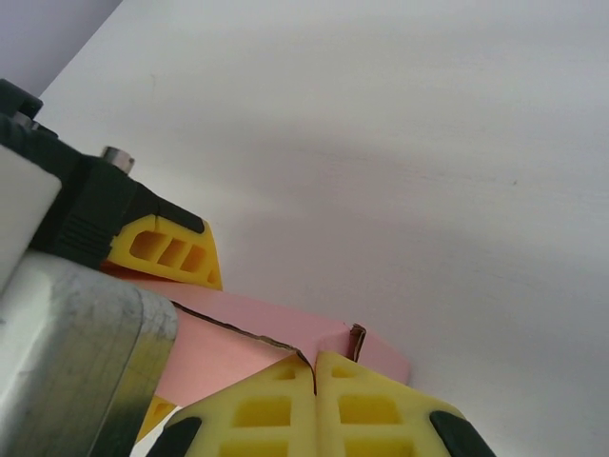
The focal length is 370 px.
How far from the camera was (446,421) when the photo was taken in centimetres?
6.1

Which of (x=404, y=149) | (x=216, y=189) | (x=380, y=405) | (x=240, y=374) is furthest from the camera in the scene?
(x=216, y=189)

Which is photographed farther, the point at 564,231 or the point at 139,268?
the point at 564,231

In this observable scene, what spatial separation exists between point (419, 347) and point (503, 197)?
10.3cm

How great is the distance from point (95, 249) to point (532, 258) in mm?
210

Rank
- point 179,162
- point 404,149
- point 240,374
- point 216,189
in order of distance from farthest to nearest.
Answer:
1. point 179,162
2. point 216,189
3. point 404,149
4. point 240,374

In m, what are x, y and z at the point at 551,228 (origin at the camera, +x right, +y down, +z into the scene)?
(0.135, 0.000, 0.203)

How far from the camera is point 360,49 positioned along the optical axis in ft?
1.085

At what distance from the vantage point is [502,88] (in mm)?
258

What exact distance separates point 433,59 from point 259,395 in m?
0.298

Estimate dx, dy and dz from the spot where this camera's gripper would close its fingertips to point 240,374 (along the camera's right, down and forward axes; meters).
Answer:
(-0.021, 0.008, 0.017)

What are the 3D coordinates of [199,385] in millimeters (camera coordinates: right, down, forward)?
(-32, 46, 109)

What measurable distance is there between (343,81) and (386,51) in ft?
0.148

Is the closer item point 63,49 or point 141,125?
point 141,125

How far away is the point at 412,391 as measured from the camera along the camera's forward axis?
72 mm

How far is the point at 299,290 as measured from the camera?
239 mm

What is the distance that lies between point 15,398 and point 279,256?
0.212 metres

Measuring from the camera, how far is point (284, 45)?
376 millimetres

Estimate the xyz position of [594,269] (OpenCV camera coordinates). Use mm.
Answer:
(146, 21, 187)

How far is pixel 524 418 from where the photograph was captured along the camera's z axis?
16.9 cm

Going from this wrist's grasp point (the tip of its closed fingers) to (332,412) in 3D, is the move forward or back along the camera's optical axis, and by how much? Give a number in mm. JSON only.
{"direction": "back", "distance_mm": 28}

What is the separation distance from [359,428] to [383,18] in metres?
0.365

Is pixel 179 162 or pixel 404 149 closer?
pixel 404 149

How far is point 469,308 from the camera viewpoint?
0.652 feet

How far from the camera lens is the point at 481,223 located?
21.8 centimetres

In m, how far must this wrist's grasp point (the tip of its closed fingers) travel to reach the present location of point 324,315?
0.133

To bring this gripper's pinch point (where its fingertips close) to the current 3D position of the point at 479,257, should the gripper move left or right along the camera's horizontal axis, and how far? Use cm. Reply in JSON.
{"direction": "right", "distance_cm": 9.7}
